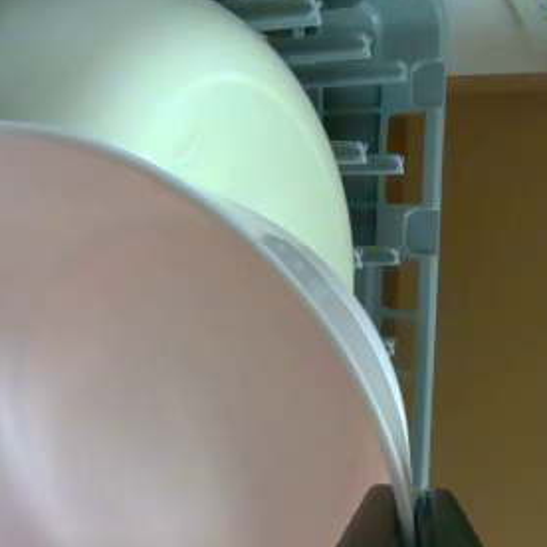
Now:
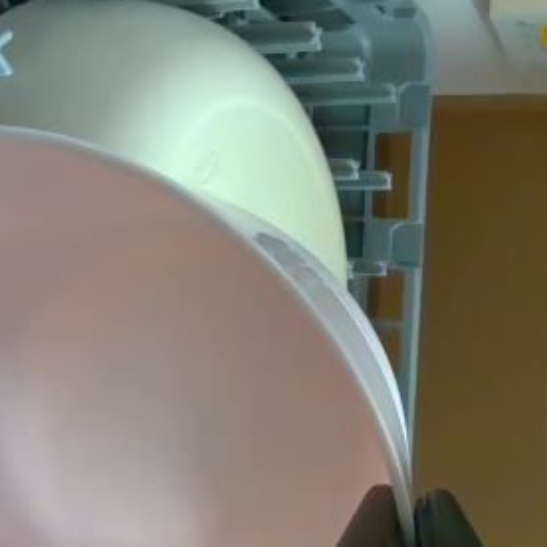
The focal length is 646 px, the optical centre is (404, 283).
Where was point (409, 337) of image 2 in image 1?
[426, 327]
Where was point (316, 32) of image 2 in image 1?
[315, 5]
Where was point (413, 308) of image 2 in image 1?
[429, 296]
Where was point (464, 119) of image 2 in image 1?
[483, 100]
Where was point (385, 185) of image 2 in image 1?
[397, 169]
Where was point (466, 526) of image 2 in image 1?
on the gripper
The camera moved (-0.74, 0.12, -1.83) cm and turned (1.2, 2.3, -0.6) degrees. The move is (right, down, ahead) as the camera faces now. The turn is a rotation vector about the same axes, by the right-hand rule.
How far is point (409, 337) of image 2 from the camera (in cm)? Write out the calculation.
Match in image 1: (426, 327)
Lens distortion: small
Corrected for the turn = (426, 327) rotated by (-1.2, -2.3, 0.6) degrees = (400, 341)
Parallax in x = 400 − 409 = -9 px, too small to triangulate
Depth by eye ≈ 44.8 cm
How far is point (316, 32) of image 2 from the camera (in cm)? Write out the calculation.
Match in image 1: (315, 5)
Lens distortion: small
Corrected for the turn = (315, 5) rotated by (-1.2, -2.3, 0.6) degrees = (292, 18)
Parallax in x = 292 − 316 = -24 px
Pixels from centre = 292 − 404 = -112 px
Depth = (focal length × move right − pixels from centre × move ahead) ÷ parallax = (646 × (-0.74) − (-112) × (-1.83)) ÷ (-24) = (-478.04 − 204.96) ÷ (-24) = -683 ÷ (-24) = 28.5 cm
